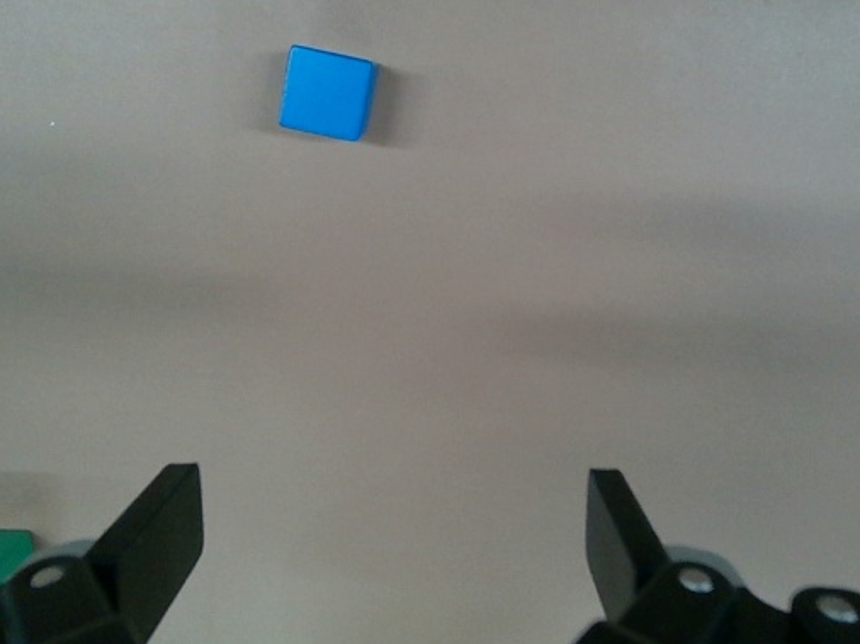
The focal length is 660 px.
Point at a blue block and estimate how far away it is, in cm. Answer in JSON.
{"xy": [328, 85], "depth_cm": 39.0}
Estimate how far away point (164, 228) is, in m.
0.461
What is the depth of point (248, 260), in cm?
46.8
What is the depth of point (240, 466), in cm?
51.2
